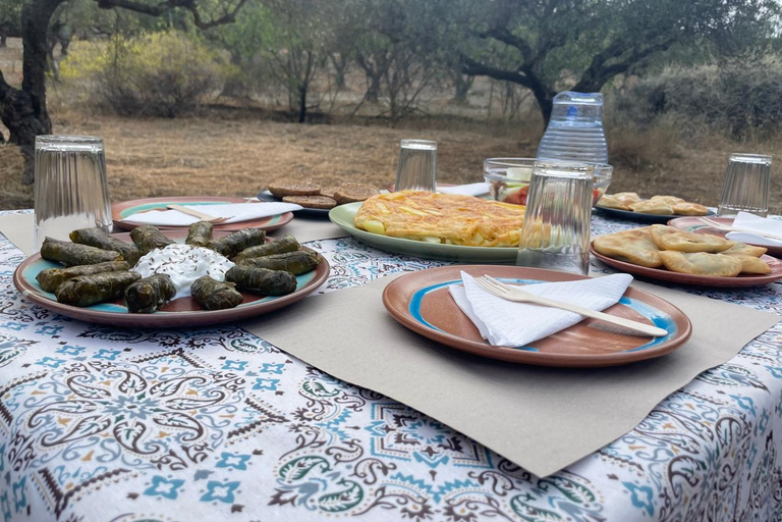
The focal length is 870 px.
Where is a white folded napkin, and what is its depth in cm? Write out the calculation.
Location: (529, 315)
Edges: (466, 315), (623, 293)
Apparent span = sqrt((623 - 466)^2 + (315 - 293)^2) = 159 px
Physical span: about 12.5 cm
Depth = focal length * physical span / apparent span = 870 * 12.5 / 159 = 68.4 cm
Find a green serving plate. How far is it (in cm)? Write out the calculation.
Location: (421, 247)
Edges: (329, 218), (514, 263)
Apparent span = sqrt((514 - 329)^2 + (263 - 218)^2) = 190 px
Physical span: about 20.8 cm
Depth = focal length * physical span / apparent span = 870 * 20.8 / 190 = 95.2 cm
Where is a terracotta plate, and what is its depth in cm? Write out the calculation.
Location: (169, 310)
Edges: (13, 282), (316, 289)
Apparent span = sqrt((316 - 13)^2 + (289 - 282)^2) = 303 px
Physical span: about 23.7 cm
Depth = focal length * physical span / apparent span = 870 * 23.7 / 303 = 68.0 cm
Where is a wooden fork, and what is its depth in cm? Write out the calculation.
Location: (579, 310)
Edges: (476, 281), (665, 334)
Apparent span = sqrt((665 - 476)^2 + (334 - 281)^2) = 196 px
Physical span: about 16.3 cm
Depth = focal length * physical span / apparent span = 870 * 16.3 / 196 = 72.4 cm
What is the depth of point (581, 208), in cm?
85.6
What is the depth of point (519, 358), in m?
0.607
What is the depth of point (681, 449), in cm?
55.2
